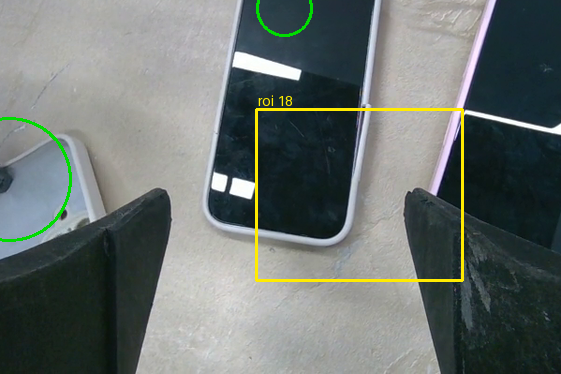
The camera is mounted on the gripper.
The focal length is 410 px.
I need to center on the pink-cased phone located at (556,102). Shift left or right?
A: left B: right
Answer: B
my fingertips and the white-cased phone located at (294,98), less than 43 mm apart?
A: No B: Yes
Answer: A
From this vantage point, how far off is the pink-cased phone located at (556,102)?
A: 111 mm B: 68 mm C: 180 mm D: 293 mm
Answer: C
